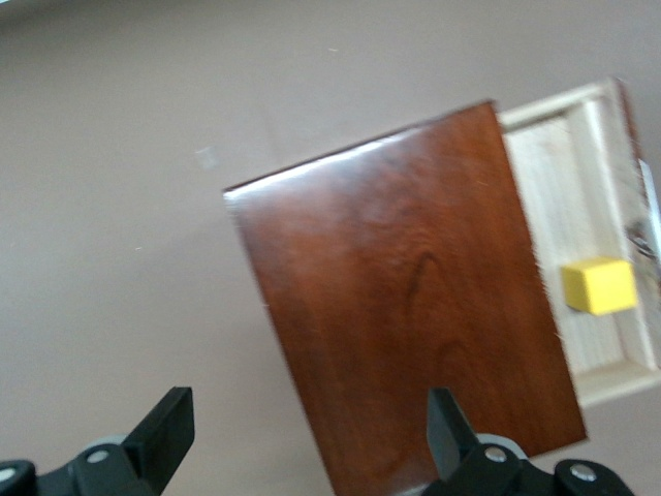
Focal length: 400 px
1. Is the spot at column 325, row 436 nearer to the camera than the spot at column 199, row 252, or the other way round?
The spot at column 325, row 436.
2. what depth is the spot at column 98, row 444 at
About 11.2 cm.
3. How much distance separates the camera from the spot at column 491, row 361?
About 38.1 cm.
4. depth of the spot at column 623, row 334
About 46.7 cm.
